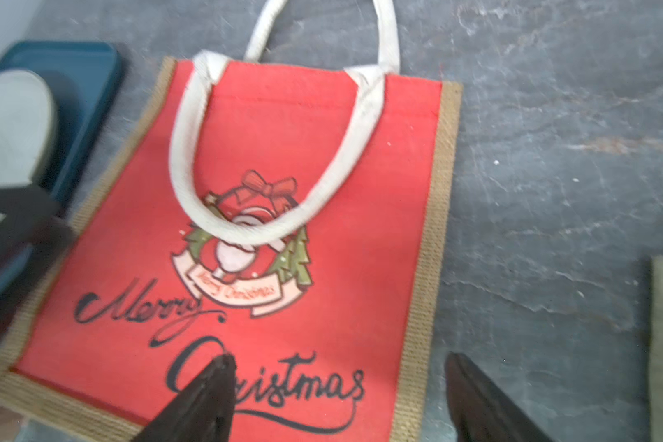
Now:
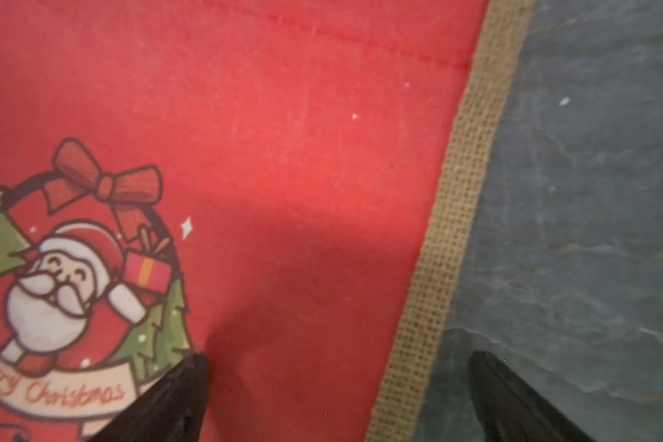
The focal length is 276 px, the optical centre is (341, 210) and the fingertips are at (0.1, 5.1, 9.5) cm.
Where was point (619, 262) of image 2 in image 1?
[538, 238]
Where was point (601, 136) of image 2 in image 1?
[517, 176]
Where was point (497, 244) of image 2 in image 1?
[472, 234]
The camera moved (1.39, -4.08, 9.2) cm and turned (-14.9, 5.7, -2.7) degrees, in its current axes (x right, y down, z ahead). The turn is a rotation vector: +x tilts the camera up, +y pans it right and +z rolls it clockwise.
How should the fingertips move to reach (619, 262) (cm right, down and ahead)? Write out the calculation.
Same point in image 1: (538, 238)
Lens distortion: small
With the camera's turn undone = (538, 238) rotated by (14.9, -5.7, 2.7) degrees = (500, 174)
Disparity in x = 500 - 619 = -119 px
Pixels from centre = 500 - 341 = 159 px
Depth = (focal length * move right - pixels from centre * move ahead) / disparity = (276 * 1.39 - 159 * 9.2) / (-119) = (383.64 - 1462.8) / (-119) = -1079.16 / (-119) = 9.1 cm
Right of the camera = (x - centre x) * depth / focal length = (619 - 341) * 9.1 / 276 = 9.2 cm
Down from the camera = (y - centre y) * depth / focal length = (262 - 210) * 9.1 / 276 = 1.7 cm
From the fingertips = (right, down, depth) - fingertips = (9.2, 1.7, 9.1) - (0.1, 5.1, 9.5) = (9.1, -3.4, -0.4) cm
Between the fingers? no
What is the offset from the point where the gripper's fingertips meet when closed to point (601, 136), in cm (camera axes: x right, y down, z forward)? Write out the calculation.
Same point in image 1: (517, 176)
Lens distortion: small
With the camera's turn undone = (517, 176) rotated by (14.9, -5.7, 2.7) degrees = (493, 111)
Disparity in x = 493 - 601 = -108 px
Pixels from centre = 493 - 341 = 152 px
Depth = (focal length * move right - pixels from centre * move ahead) / disparity = (276 * 1.39 - 152 * 9.2) / (-108) = (383.64 - 1398.4) / (-108) = -1014.76 / (-108) = 9.4 cm
Right of the camera = (x - centre x) * depth / focal length = (601 - 341) * 9.4 / 276 = 8.9 cm
Down from the camera = (y - centre y) * depth / focal length = (136 - 210) * 9.4 / 276 = -2.5 cm
From the fingertips = (right, down, depth) - fingertips = (8.9, -2.5, 9.4) - (0.1, 5.1, 9.5) = (8.8, -7.6, -0.1) cm
Between the fingers? no
